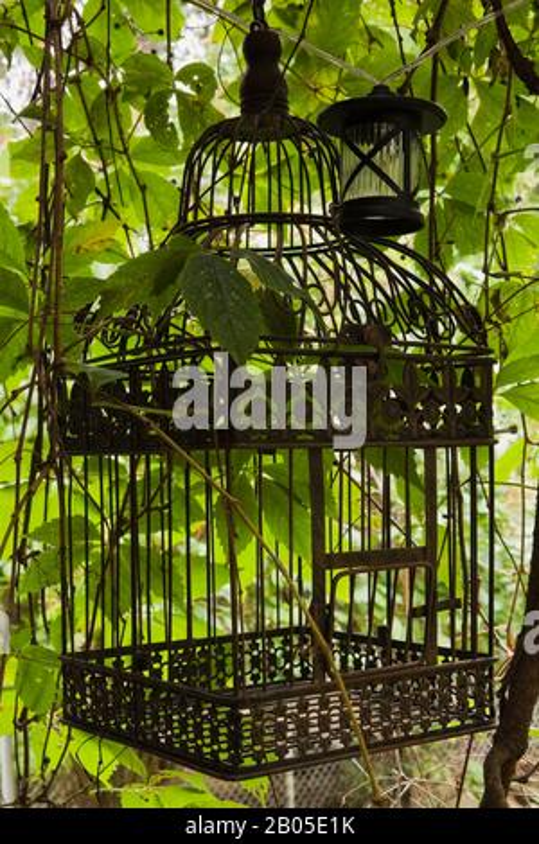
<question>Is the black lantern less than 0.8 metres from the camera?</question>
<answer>No.</answer>
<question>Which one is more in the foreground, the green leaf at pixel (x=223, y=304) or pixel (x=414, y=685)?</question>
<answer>green leaf at pixel (x=223, y=304)</answer>
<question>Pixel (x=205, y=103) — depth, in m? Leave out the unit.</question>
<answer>1.88</answer>
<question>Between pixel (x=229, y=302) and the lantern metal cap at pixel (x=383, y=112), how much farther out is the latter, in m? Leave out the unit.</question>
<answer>0.32</answer>
